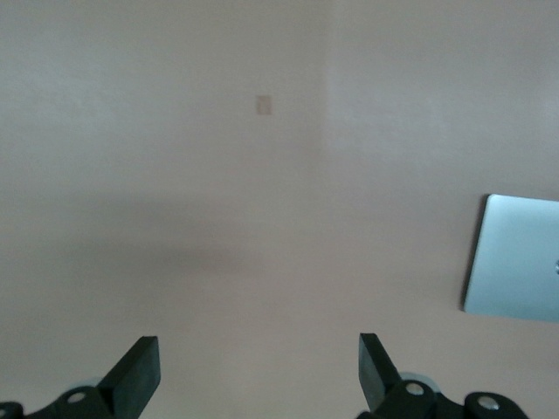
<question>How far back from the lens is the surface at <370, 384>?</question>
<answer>13.1 cm.</answer>
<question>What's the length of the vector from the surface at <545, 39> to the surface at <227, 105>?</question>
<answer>49.9 cm.</answer>
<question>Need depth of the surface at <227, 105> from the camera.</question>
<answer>53.3 cm.</answer>
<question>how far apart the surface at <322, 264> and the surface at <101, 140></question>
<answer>41.5 cm.</answer>
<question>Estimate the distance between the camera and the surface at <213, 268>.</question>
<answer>57.9 cm.</answer>
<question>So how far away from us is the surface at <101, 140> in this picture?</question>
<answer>54.2 cm.</answer>
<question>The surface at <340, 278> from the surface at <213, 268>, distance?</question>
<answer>21.8 cm.</answer>
